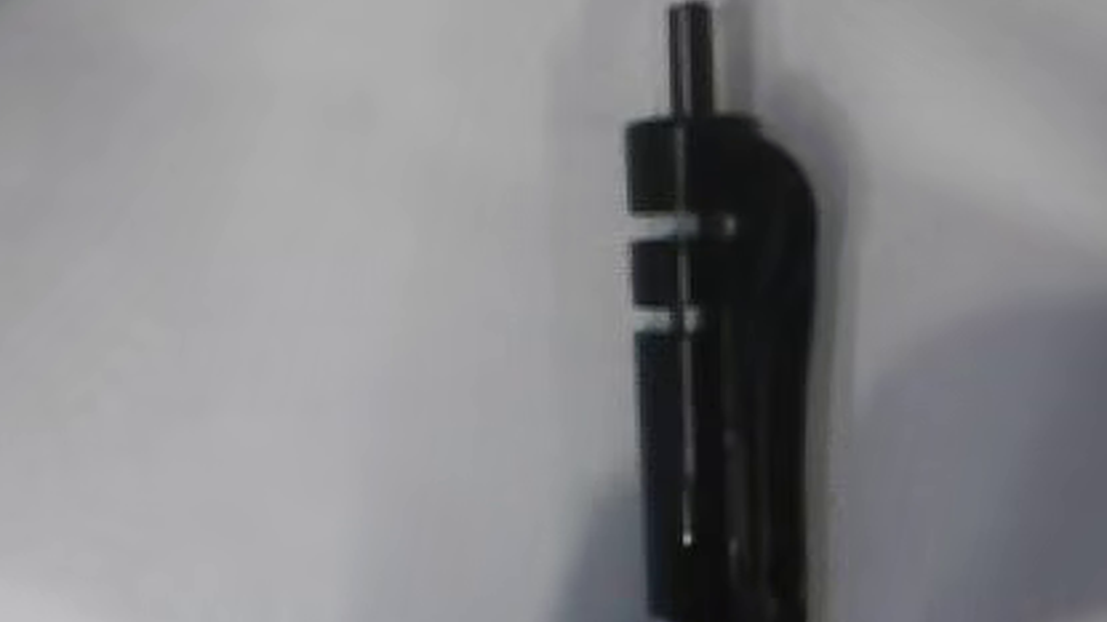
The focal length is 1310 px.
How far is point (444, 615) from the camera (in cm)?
12.7
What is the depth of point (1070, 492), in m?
0.120
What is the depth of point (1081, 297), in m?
0.116
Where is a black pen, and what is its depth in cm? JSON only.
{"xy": [721, 260], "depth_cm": 10.7}
